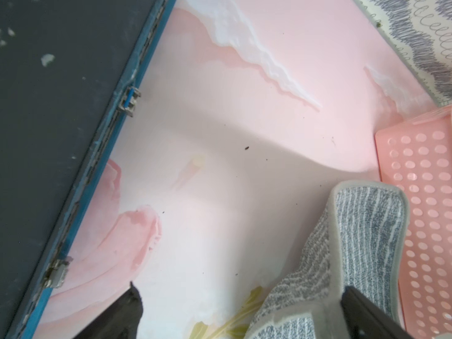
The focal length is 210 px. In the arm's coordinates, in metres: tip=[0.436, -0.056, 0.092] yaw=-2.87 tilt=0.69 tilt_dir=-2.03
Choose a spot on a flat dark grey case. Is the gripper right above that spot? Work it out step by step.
Flat dark grey case: at (12, 160)
Where the gripper would land: (192, 250)
Offset right in the image ≈ -0.090 m
Offset up in the image ≈ 0.058 m
Image right, in the arm's axes = (cos(yaw), sin(yaw)) = (cos(-2.87), sin(-2.87)) = (-0.963, -0.268)
Image up, in the arm's axes = (-sin(yaw), cos(yaw)) = (0.268, -0.963)
Move = offset right × image right + offset up × image up = -0.090 × (-0.963, -0.268) + 0.058 × (0.268, -0.963) = (0.102, -0.032) m
New position = tip + move = (0.436, -0.056) + (0.102, -0.032) = (0.538, -0.088) m
Distance to move = √(0.102² + (-0.032)²) = 0.107 m
Lined up (within 0.02 m)? 0.107 ≥ 0.02, so no
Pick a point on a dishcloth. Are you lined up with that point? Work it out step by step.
Dishcloth: at (366, 231)
Where the gripper would land: (192, 250)
Offset right in the image ≈ 0.190 m
Offset up in the image ≈ 0.001 m
Image right, in the arm's axes = (cos(yaw), sin(yaw)) = (cos(-2.87), sin(-2.87)) = (-0.963, -0.268)
Image up, in the arm's axes = (-sin(yaw), cos(yaw)) = (0.268, -0.963)
Move = offset right × image right + offset up × image up = 0.190 × (-0.963, -0.268) + 0.001 × (0.268, -0.963) = (-0.183, -0.052) m
New position = tip + move = (0.436, -0.056) + (-0.183, -0.052) = (0.253, -0.108) m
Distance to move = √((-0.183)² + (-0.052)²) = 0.190 m
Lined up (within 0.02 m)? 0.190 ≥ 0.02, so no
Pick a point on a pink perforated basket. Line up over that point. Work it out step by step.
Pink perforated basket: at (430, 225)
Where the gripper would land: (192, 250)
Offset right in the image ≈ 0.277 m
Offset up in the image ≈ 0.005 m
Image right, in the arm's axes = (cos(yaw), sin(yaw)) = (cos(-2.87), sin(-2.87)) = (-0.963, -0.268)
Image up, in the arm's axes = (-sin(yaw), cos(yaw)) = (0.268, -0.963)
Move = offset right × image right + offset up × image up = 0.277 × (-0.963, -0.268) + 0.005 × (0.268, -0.963) = (-0.265, -0.079) m
New position = tip + move = (0.436, -0.056) + (-0.265, -0.079) = (0.171, -0.135) m
Distance to move = √((-0.265)² + (-0.079)²) = 0.277 m
Already lined up (within 0.02 m)? 0.277 ≥ 0.02, so no
